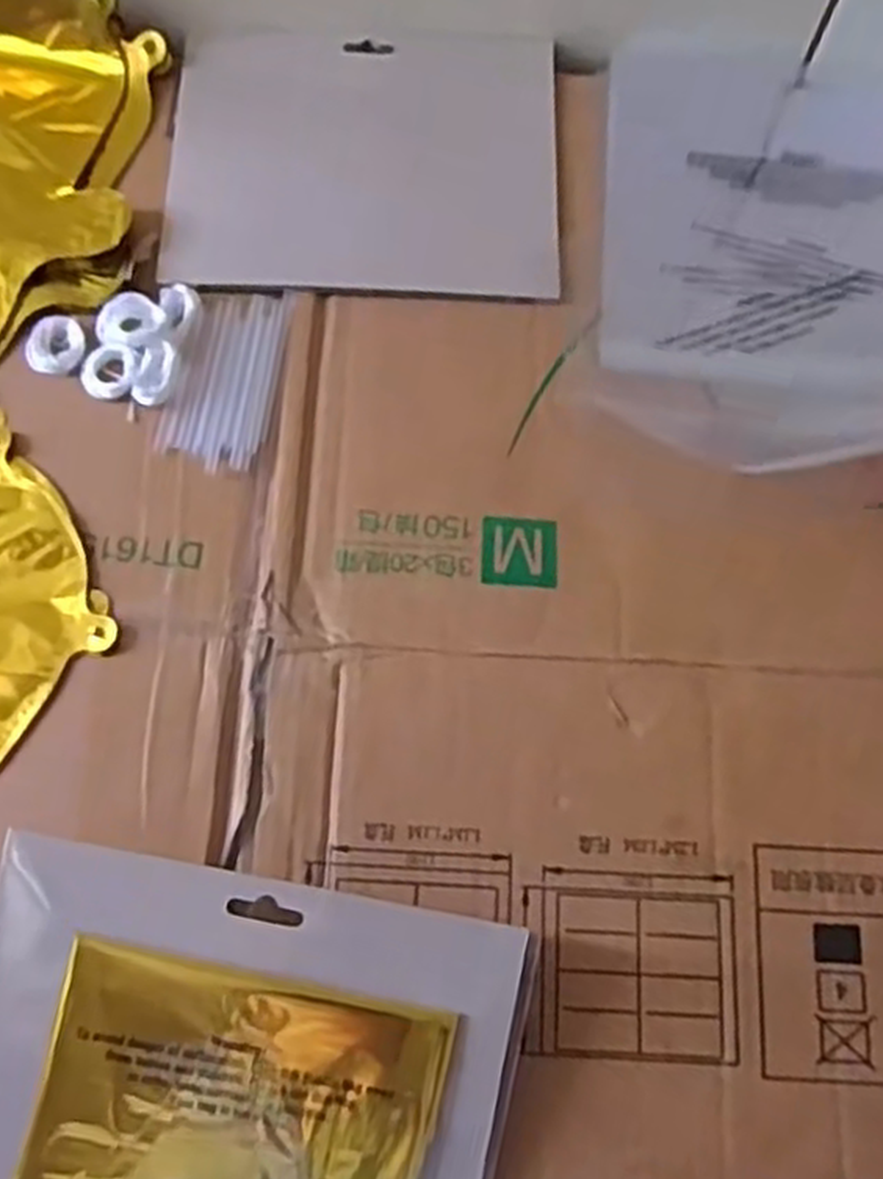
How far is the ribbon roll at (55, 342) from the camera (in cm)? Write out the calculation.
Opposite edges: (23, 345), (87, 345)
Actual size ≈ 2.9 cm
Size in pixels = 87 - 23 = 64 px
Focal length ≈ 1010 px
Depth = focal length * actual size / size in pixels = 1010 * 2.9 / 64 = 45.8 cm
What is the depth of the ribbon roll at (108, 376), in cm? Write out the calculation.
Opposite edges: (79, 374), (134, 374)
Actual size ≈ 2.5 cm
Size in pixels = 134 - 79 = 55 px
Depth = focal length * actual size / size in pixels = 1010 * 2.5 / 55 = 45.9 cm
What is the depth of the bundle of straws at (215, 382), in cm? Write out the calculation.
Opposite edges: (263, 293), (207, 466)
Actual size ≈ 8.4 cm
Size in pixels = sqrt((263 - 207)^2 + (466 - 293)^2) = 182 px
Depth = focal length * actual size / size in pixels = 1010 * 8.4 / 182 = 46.6 cm
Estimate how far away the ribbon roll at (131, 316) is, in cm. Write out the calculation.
Opposite edges: (95, 321), (167, 321)
Actual size ≈ 3.3 cm
Size in pixels = 167 - 95 = 72 px
Depth = focal length * actual size / size in pixels = 1010 * 3.3 / 72 = 46.3 cm
